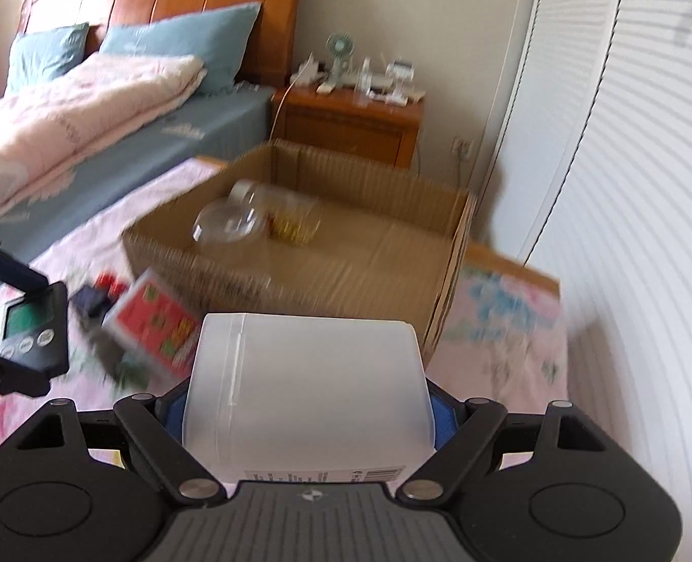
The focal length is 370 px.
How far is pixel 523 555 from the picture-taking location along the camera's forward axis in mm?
38

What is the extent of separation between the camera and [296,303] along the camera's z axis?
0.23 meters

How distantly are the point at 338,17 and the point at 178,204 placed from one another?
51.21 inches

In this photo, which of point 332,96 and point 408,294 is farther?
point 332,96

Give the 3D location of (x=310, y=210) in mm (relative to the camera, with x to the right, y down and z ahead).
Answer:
(-34, -68, 361)

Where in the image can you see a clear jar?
(243,217)

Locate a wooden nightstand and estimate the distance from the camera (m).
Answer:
(355, 120), 1.098 m

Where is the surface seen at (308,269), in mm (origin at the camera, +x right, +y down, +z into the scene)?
(-34, -11, 350)

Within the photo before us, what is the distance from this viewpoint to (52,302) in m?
0.17

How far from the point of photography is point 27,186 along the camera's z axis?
22.22 inches

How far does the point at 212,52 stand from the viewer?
1.03m

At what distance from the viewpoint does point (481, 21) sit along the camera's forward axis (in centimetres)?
111.3

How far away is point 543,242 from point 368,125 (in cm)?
64.8

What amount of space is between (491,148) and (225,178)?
1329 millimetres

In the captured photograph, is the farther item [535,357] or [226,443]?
[535,357]

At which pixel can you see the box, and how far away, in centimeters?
(325, 258), 36.8 centimeters

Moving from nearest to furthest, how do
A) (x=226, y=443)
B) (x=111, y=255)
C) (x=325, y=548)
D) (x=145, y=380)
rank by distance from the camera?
(x=325, y=548), (x=226, y=443), (x=145, y=380), (x=111, y=255)

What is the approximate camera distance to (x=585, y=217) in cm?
54.4

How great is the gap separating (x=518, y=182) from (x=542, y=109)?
0.24 meters

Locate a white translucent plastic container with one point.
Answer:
[306, 394]

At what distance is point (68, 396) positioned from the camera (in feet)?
0.75
